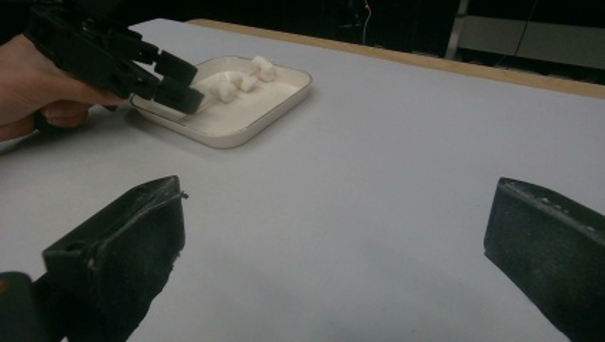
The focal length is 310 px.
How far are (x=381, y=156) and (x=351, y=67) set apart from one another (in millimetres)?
189

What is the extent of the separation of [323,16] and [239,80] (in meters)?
1.374

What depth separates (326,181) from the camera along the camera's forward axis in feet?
0.775

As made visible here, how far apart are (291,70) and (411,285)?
0.265 m

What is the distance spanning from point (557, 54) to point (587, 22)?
0.455 feet

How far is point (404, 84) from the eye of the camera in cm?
35.8

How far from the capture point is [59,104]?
0.269 m

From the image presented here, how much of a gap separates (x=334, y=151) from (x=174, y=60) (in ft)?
0.609

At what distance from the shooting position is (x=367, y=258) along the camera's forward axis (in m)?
0.184

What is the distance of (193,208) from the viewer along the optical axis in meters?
0.219

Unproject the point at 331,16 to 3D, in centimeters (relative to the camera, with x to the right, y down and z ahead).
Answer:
(16.0, -81.5, 161.3)

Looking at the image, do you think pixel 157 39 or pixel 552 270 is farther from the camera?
pixel 157 39

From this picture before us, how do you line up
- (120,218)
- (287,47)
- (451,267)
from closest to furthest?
(120,218), (451,267), (287,47)

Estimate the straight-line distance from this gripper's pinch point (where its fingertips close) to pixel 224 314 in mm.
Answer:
96

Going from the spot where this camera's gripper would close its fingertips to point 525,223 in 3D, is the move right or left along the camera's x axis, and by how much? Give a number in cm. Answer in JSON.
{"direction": "right", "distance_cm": 4.6}

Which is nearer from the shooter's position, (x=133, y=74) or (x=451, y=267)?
(x=451, y=267)

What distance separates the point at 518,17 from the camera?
1.350 m

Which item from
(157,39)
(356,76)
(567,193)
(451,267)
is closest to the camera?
(451,267)

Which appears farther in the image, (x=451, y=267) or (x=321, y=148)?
(x=321, y=148)

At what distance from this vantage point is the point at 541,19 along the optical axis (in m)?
1.323

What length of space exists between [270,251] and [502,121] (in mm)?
252

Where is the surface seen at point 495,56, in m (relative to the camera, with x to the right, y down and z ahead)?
(0.952, -0.566, 1.502)

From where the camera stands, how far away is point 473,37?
147.6cm

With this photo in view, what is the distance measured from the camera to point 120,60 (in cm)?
25.2

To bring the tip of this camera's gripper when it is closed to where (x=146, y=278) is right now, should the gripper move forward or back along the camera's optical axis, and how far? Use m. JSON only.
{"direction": "back", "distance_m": 0.043}

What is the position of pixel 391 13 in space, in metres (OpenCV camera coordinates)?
(0.486, -0.852, 1.653)

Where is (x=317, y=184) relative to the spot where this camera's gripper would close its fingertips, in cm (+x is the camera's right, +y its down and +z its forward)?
(0.3, 0.1, 12.1)
